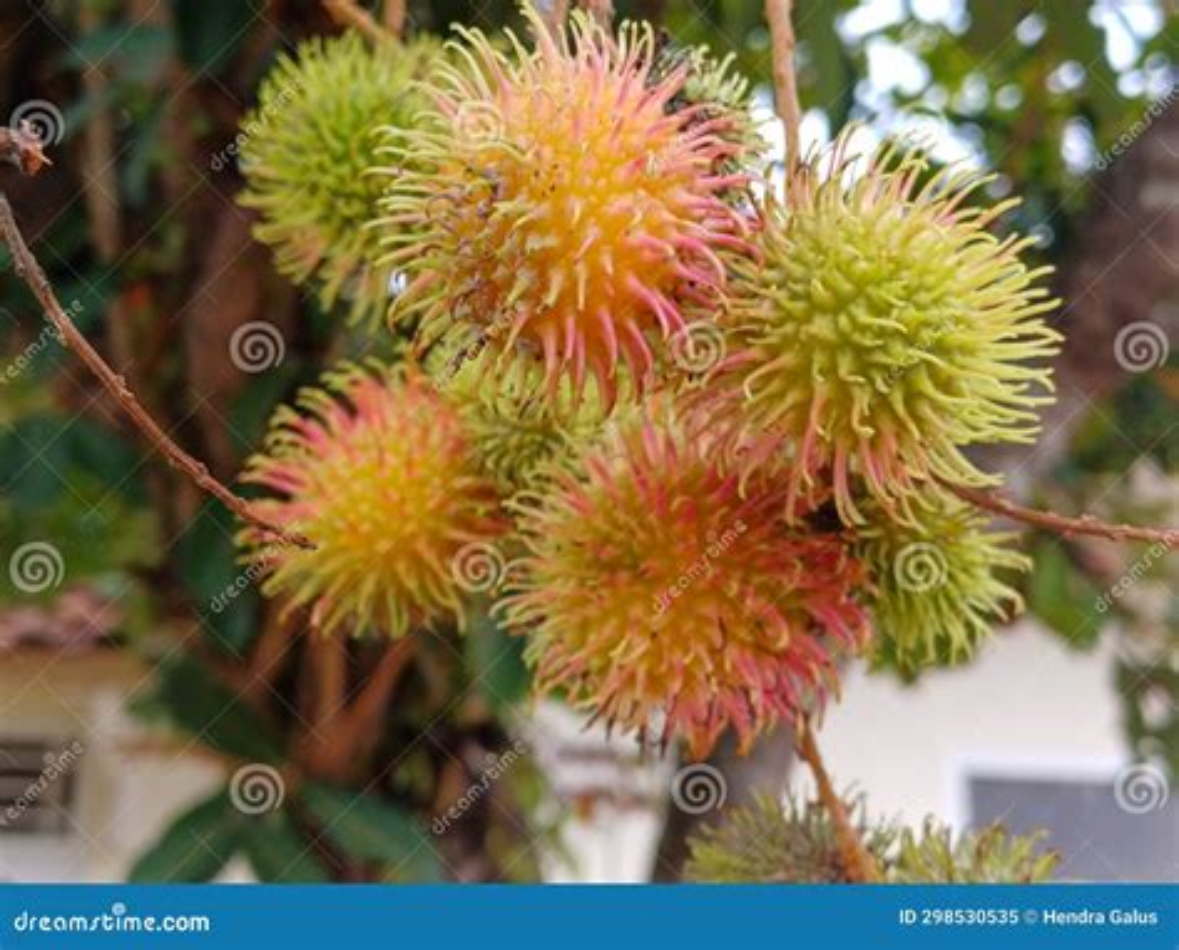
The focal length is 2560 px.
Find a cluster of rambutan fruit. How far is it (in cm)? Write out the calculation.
Position in the image: (638, 374)
Edges: (242, 165), (1018, 568)
Apparent size = √((1018 - 242)² + (568 - 165)²) = 874 px
Physical size ≈ 14.7 cm
Depth = focal length × physical size / apparent size = 2560 × 14.7 / 874 = 43.1 cm
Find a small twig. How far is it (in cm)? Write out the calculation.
Position in the image: (836, 811)
Edges: (799, 717), (866, 881)
Apparent size = √((866 - 799)² + (881 - 717)²) = 177 px
Physical size ≈ 3.2 cm
Depth = focal length × physical size / apparent size = 2560 × 3.2 / 177 = 46.3 cm
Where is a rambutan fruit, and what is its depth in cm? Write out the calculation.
Position in the image: (563, 205)
Edges: (508, 36), (613, 404)
Apparent size = √((613 - 508)² + (404 - 36)²) = 383 px
Physical size ≈ 6.0 cm
Depth = focal length × physical size / apparent size = 2560 × 6.0 / 383 = 40.1 cm
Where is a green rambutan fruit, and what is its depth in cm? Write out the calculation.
Position in the image: (886, 332)
Edges: (886, 152), (886, 506)
Apparent size = 506 - 152 = 354 px
Physical size ≈ 5.6 cm
Depth = focal length × physical size / apparent size = 2560 × 5.6 / 354 = 40.5 cm
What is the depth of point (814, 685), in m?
0.45
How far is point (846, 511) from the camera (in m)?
0.43
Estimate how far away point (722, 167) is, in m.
0.42
